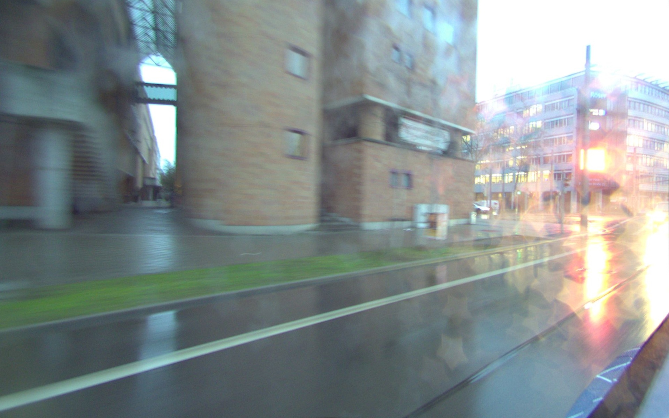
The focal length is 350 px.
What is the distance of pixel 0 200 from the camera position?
12.8 metres

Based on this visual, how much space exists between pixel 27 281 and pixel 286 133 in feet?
32.1

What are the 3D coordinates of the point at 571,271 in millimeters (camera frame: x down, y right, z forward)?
(1511, 5736, 8213)

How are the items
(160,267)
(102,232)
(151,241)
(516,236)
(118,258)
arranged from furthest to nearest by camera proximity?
(516,236), (102,232), (151,241), (118,258), (160,267)

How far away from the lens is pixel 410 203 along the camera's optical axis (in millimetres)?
19932

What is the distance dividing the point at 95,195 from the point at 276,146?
30.7 feet

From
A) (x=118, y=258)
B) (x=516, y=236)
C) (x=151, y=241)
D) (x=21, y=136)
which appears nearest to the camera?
(x=118, y=258)

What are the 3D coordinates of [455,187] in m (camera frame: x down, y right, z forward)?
(-1.13, 8.45, 23.34)

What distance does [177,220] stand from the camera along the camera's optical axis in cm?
1552

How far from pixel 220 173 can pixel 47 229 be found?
226 inches

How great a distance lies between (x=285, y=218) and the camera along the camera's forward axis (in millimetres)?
14157

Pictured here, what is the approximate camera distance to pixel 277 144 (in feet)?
45.7

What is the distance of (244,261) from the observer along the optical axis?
820 cm

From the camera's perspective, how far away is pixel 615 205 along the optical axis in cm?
6521

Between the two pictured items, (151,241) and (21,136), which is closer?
(151,241)

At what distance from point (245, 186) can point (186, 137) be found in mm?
3747

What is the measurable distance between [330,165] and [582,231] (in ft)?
51.0

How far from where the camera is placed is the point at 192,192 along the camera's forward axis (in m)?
14.3

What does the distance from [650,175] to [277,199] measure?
3218 inches

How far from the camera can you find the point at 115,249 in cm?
885

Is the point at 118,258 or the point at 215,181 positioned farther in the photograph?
the point at 215,181

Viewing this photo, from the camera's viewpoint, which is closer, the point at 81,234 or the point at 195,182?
the point at 81,234

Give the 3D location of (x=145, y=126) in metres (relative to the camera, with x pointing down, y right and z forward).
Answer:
(-14.83, -36.16, 67.69)
